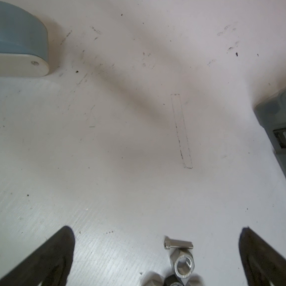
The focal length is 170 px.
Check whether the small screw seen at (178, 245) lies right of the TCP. yes
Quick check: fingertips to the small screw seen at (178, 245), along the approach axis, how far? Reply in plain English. Measured along the approach axis, the fingertips are short of the small screw seen at (178, 245) by 6.0 cm.
